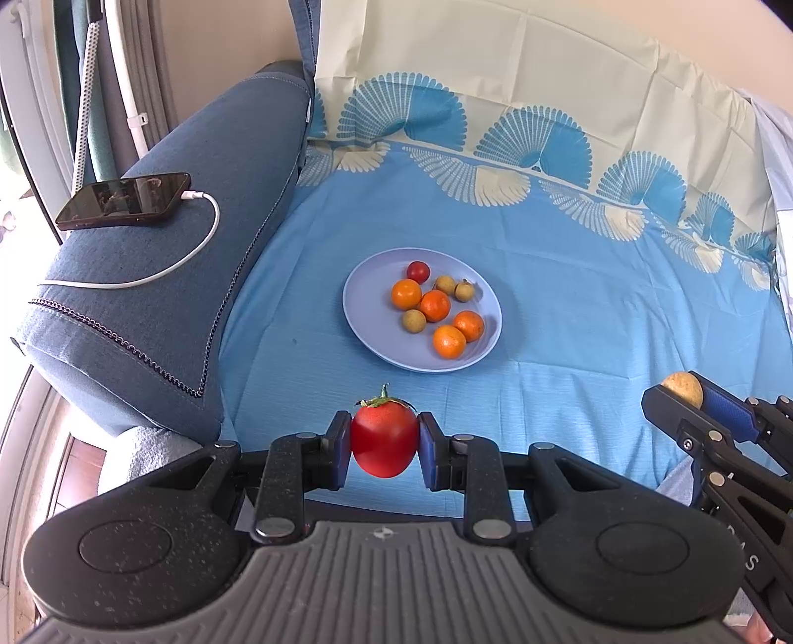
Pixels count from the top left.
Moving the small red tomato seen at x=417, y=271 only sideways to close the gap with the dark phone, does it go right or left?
left

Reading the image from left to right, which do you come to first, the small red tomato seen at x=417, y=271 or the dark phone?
the dark phone

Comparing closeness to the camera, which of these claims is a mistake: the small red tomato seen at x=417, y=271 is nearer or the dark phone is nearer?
the small red tomato is nearer

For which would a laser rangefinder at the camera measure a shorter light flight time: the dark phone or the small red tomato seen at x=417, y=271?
the dark phone

